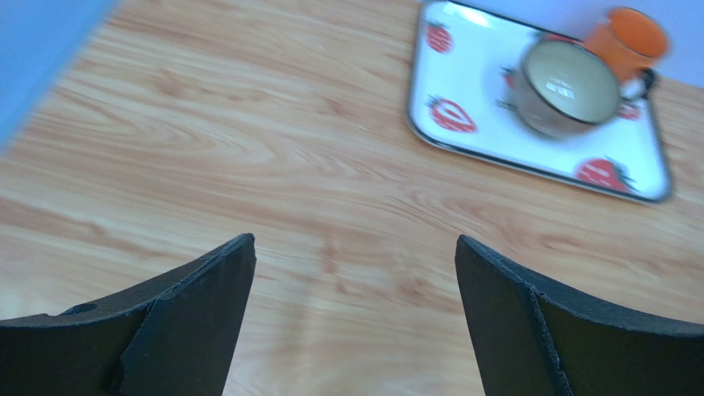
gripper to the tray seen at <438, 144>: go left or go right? Right
